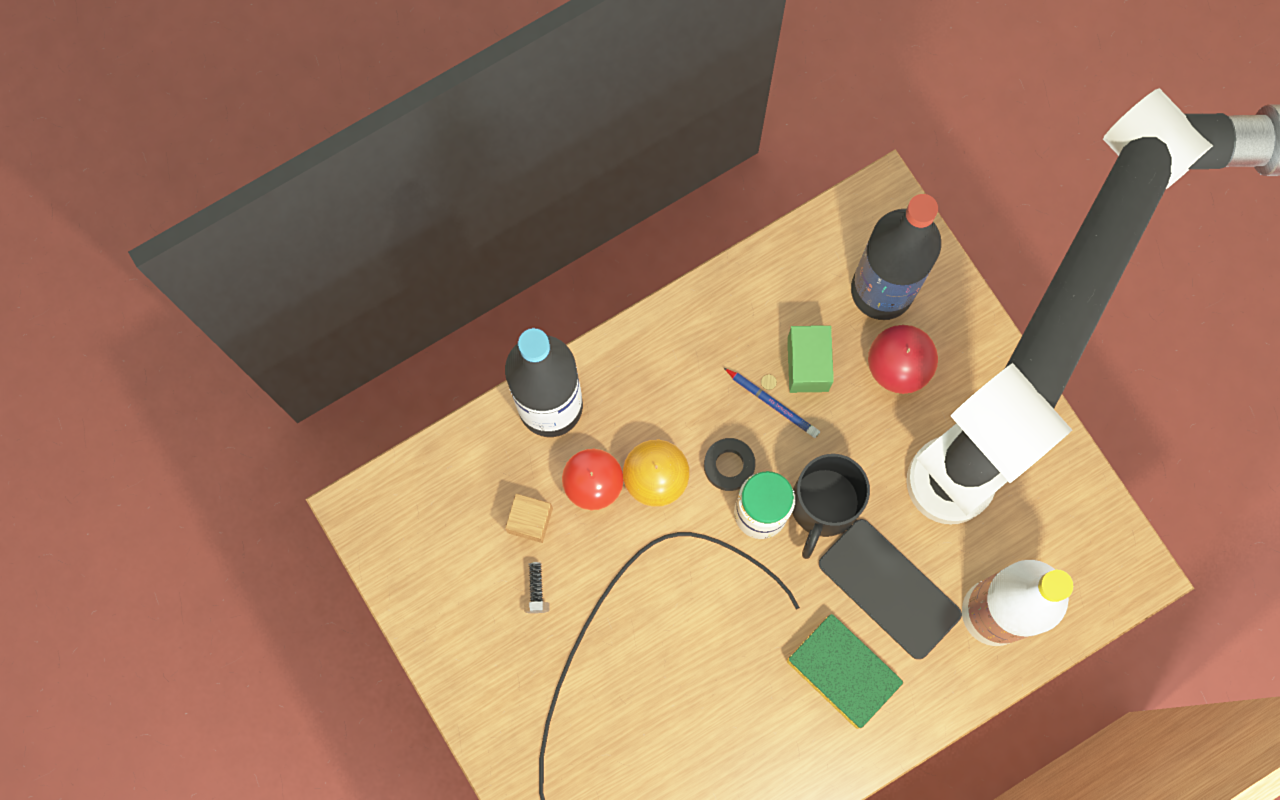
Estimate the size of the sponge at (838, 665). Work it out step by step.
Physical span ≈ 10.9 cm
Edges: (808, 637), (881, 706)
Apparent span = √((881 - 808)² + (706 - 637)²) = 100 px
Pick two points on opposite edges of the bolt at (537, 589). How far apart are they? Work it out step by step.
Physical span ≈ 5.7 cm
Edges: (537, 562), (537, 612)
Apparent span = 612 - 562 = 50 px
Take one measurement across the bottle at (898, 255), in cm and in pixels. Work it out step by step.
Physical span ≈ 7.5 cm
Edges: (868, 240), (930, 271)
Apparent span = √((930 - 868)² + (271 - 240)²) = 69 px
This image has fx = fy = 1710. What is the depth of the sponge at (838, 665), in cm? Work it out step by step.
Distance = focal length × physical span / apparent span = 1710 × 10.9 / 100 = 186.4 cm
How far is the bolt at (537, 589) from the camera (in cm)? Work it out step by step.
Distance = focal length × physical span / apparent span = 1710 × 5.7 / 50 = 194.9 cm
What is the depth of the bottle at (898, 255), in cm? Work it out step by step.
Distance = focal length × physical span / apparent span = 1710 × 7.5 / 69 = 185.9 cm
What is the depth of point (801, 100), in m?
2.713
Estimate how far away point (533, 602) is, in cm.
191.5
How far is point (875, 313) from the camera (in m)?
1.985
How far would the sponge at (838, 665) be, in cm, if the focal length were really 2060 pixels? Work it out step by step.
Distance = focal length × physical span / apparent span = 2060 × 10.9 / 100 = 224.5 cm
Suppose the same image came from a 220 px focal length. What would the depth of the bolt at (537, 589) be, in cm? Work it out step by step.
Distance = focal length × physical span / apparent span = 220 × 5.7 / 50 = 25.1 cm
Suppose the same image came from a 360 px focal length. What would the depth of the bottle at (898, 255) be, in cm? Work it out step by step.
Distance = focal length × physical span / apparent span = 360 × 7.5 / 69 = 39.1 cm
